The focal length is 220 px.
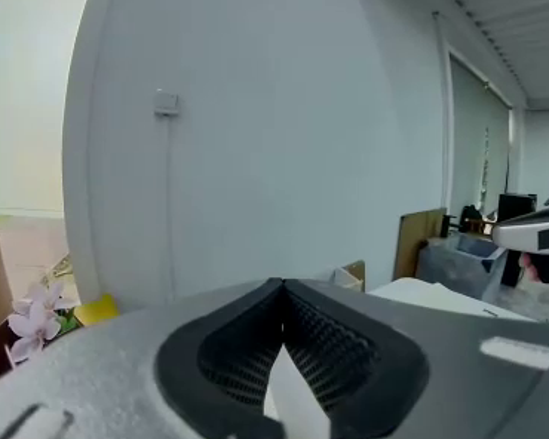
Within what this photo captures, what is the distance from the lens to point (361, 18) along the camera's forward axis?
2.903 feet

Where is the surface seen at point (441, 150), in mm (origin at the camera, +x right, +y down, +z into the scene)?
(1303, -485, 1439)

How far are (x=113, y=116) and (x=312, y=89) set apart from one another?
2.689 feet

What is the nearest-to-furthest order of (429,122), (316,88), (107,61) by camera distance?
(107,61)
(316,88)
(429,122)

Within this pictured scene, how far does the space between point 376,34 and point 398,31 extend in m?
0.263

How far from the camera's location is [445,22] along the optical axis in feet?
3.955

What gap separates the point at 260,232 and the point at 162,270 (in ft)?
1.389

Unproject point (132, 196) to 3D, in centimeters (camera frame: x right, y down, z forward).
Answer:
(-50.5, -6.6, 72.6)

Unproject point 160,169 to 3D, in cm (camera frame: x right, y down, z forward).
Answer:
(-40.9, -16.7, 74.2)

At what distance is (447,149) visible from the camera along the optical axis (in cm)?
144.2

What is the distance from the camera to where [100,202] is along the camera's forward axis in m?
0.683

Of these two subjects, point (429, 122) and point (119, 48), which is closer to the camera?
point (119, 48)

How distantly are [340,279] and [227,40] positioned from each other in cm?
120.4

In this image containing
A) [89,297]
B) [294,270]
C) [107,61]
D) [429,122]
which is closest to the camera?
[107,61]

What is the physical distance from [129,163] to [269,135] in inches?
21.40

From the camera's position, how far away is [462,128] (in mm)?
1813

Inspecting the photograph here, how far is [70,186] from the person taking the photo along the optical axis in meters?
0.611

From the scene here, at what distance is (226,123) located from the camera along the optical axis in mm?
787

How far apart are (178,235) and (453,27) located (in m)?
2.762

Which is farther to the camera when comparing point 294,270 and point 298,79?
point 294,270

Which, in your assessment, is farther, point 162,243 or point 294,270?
point 294,270

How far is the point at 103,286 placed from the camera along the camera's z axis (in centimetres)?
75.3

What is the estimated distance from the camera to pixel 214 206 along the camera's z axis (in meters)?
0.857
